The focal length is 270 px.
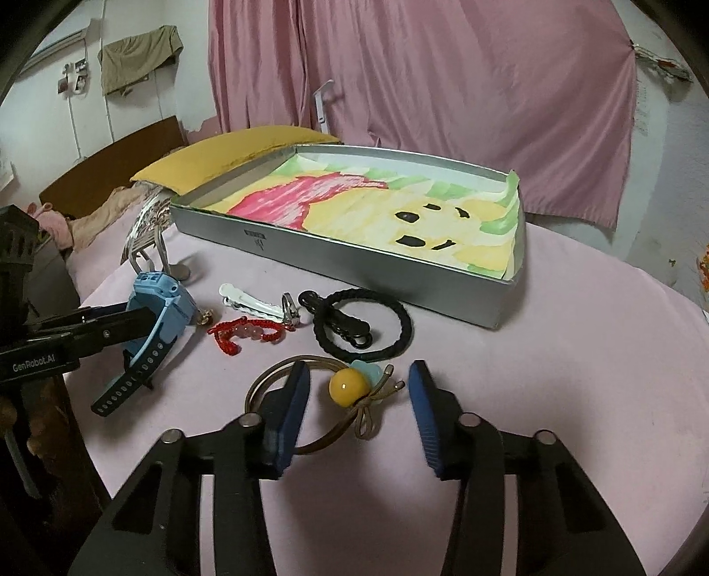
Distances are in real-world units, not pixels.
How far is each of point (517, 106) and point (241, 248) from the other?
124.7 centimetres

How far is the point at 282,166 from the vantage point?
38.2cm

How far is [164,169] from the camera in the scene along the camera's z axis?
1.710ft

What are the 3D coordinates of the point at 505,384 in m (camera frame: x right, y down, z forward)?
(0.080, 0.046, 0.126)

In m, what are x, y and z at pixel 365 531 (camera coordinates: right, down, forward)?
(0.004, 0.095, 0.081)

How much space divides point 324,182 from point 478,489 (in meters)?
0.339

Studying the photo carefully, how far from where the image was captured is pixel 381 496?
92mm

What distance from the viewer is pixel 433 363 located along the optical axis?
139mm

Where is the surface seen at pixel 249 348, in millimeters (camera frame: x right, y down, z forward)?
(-63, 29, 149)

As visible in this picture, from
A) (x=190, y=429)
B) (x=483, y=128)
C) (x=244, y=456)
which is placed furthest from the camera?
(x=483, y=128)

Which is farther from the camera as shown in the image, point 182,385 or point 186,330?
point 186,330

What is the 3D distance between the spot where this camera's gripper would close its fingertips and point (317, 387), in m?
0.023

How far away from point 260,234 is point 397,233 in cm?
11.0

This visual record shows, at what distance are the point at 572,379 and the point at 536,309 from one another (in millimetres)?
59

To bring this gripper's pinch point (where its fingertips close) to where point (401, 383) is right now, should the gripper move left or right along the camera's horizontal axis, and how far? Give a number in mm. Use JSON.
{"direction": "right", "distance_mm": 20}

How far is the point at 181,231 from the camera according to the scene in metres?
0.260

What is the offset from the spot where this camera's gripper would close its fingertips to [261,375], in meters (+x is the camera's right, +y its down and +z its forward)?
(-0.051, 0.004, 0.005)

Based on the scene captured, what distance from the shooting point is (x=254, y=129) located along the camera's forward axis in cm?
73.5

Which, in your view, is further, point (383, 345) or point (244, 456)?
point (383, 345)

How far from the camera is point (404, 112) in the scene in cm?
107.8

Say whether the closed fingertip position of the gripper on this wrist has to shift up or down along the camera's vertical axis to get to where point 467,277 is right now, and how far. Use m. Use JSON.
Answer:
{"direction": "up", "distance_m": 0.047}

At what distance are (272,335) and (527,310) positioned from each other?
167mm

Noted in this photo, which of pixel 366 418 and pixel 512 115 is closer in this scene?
pixel 366 418

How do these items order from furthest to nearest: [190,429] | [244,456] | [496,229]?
[496,229], [190,429], [244,456]

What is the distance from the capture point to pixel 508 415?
113mm

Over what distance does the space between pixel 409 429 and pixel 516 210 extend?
0.218 metres

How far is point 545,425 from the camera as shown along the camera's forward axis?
105 millimetres
